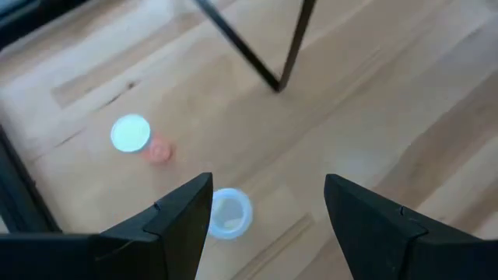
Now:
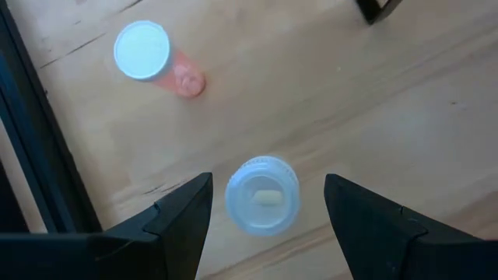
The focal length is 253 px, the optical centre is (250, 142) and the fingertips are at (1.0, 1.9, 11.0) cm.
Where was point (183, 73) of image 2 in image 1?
[154, 146]
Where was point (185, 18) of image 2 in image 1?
[150, 107]
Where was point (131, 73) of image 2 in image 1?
[124, 149]
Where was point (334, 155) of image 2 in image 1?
[276, 182]
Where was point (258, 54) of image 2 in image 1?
[208, 124]
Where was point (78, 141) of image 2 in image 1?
[68, 218]
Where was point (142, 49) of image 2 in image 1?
[132, 132]
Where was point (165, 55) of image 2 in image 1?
[147, 134]
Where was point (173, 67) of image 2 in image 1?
[150, 141]
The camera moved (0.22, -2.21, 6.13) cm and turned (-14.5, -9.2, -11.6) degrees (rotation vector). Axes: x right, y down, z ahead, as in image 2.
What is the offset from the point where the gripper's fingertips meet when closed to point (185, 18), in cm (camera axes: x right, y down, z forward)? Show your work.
Same point in image 1: (150, 107)
Lens distortion: small
Corrected for the turn = (150, 107) rotated by (14.5, 9.2, 11.6) degrees = (204, 25)
Shift in x = 204 - 185 = 19 px
Pixels from centre = 204 - 250 = -46 px
Depth = (focal length · move right - pixels from centre · move ahead) / shift = (253 · 0.22 - (-46) · 6.13) / 19 = (55.66 - (-281.98)) / 19 = 337.64 / 19 = 17.8 cm
Right of the camera = (x - centre x) · depth / focal length = (185 - 250) · 17.8 / 253 = -4.6 cm
Down from the camera = (y - centre y) · depth / focal length = (18 - 142) · 17.8 / 253 = -8.7 cm
Offset = (right, down, depth) - fingertips = (-4.6, -8.7, 17.8) - (1.0, 1.9, 11.0) = (-5.6, -10.6, 6.8) cm
Between the fingers? no
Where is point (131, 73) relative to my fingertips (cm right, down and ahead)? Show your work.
Same point in image 1: (124, 149)
Lens distortion: small
Corrected for the turn = (124, 149) rotated by (14.5, 9.2, 11.6) degrees = (175, 65)
Shift in x = 175 - 131 = 44 px
Pixels from centre = 175 - 250 = -75 px
Depth = (focal length · move right - pixels from centre · move ahead) / shift = (253 · 0.22 - (-75) · 6.13) / 44 = (55.66 - (-459.75)) / 44 = 515.41 / 44 = 11.7 cm
Right of the camera = (x - centre x) · depth / focal length = (131 - 250) · 11.7 / 253 = -5.5 cm
Down from the camera = (y - centre y) · depth / focal length = (73 - 142) · 11.7 / 253 = -3.2 cm
Offset = (right, down, depth) - fingertips = (-5.5, -3.2, 11.7) - (1.0, 1.9, 11.0) = (-6.5, -5.1, 0.7) cm
Between the fingers? no
